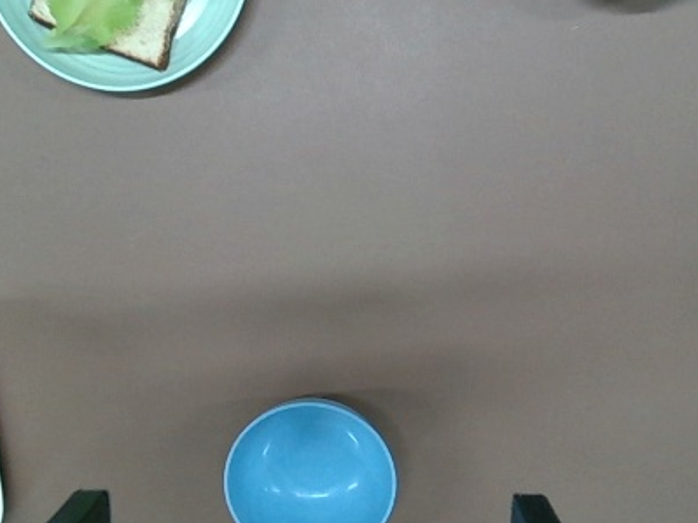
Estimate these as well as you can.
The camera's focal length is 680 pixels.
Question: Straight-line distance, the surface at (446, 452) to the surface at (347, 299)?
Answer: Around 15.9 centimeters, point to point.

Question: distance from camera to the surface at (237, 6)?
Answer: Around 50.7 centimeters.

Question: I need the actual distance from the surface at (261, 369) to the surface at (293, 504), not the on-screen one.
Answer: 11.7 centimeters

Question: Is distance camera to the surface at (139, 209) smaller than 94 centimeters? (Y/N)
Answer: Y.

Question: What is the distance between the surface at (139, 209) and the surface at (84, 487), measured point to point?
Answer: About 25.0 centimeters apart.

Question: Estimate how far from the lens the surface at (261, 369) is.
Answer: 57.1 centimeters or so.

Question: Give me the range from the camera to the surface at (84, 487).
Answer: Estimated at 59.3 centimeters.

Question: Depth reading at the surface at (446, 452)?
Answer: Estimated at 58.2 centimeters.

